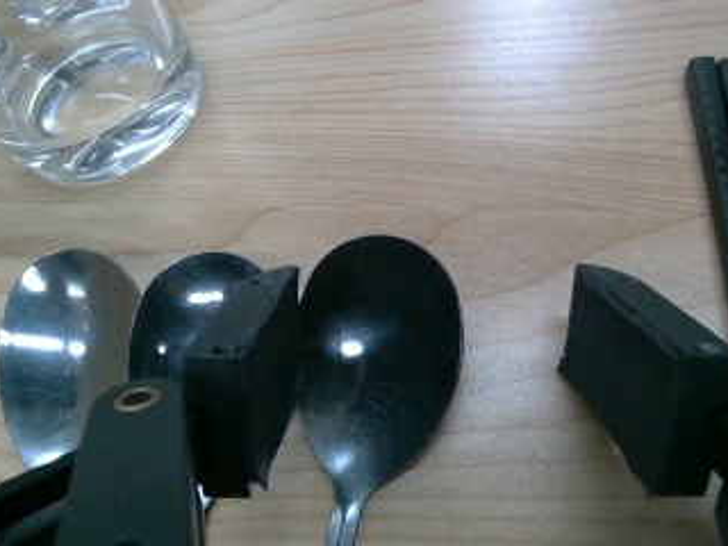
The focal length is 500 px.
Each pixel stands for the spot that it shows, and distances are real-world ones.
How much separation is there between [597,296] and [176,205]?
0.383 ft

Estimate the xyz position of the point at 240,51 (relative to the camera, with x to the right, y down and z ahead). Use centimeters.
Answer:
(-4.3, -7.8, 17.5)

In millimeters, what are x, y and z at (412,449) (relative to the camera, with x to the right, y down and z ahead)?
(10, 35, 97)

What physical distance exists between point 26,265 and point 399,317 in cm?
11.8

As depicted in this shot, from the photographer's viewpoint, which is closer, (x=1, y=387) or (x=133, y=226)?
(x=1, y=387)

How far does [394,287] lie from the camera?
89 millimetres

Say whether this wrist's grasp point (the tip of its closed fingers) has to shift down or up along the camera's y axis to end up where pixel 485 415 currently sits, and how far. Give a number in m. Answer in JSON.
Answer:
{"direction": "down", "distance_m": 0.024}

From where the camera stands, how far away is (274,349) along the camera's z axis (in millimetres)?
76

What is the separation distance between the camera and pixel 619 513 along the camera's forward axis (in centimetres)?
9.0

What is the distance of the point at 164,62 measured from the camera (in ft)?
0.515

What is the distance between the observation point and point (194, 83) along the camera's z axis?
0.160 meters

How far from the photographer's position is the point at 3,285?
14.4cm

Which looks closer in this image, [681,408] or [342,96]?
[681,408]

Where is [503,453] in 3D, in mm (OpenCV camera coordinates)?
(29, 37, 99)

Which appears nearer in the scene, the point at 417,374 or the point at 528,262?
the point at 417,374

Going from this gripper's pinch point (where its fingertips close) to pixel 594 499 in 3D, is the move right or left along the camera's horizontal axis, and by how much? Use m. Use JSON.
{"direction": "right", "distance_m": 0.029}

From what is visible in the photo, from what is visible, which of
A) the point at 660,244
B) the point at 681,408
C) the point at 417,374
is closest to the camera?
the point at 681,408

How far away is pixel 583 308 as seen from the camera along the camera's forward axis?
0.083m

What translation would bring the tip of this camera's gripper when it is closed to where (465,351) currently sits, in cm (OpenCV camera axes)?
(0.7, 1.1, -0.1)

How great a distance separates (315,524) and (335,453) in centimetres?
1.5

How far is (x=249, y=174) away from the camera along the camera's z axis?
147 mm

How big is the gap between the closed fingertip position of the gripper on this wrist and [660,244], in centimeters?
5.7

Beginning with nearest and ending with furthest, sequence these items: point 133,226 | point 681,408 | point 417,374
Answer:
point 681,408 → point 417,374 → point 133,226

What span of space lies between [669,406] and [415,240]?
74 millimetres

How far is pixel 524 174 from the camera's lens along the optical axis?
0.424 ft

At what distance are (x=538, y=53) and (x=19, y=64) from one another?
0.545ft

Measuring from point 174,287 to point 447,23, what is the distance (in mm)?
124
